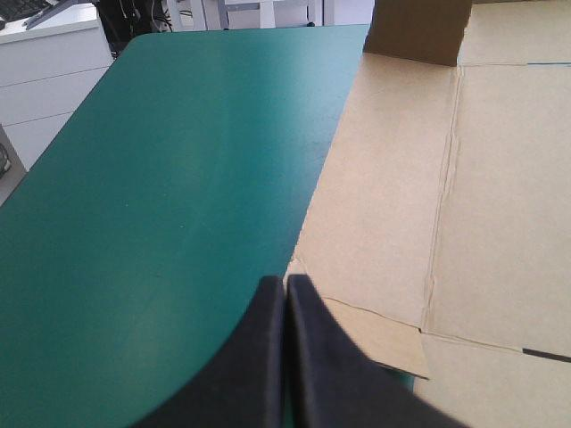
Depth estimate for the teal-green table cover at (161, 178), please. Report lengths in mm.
438mm
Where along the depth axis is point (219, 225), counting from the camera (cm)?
38.2cm
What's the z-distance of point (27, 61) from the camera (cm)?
142.2cm
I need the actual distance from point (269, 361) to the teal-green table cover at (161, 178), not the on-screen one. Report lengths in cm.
38.2cm
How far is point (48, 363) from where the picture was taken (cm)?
29.2cm
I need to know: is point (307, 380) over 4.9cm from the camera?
yes
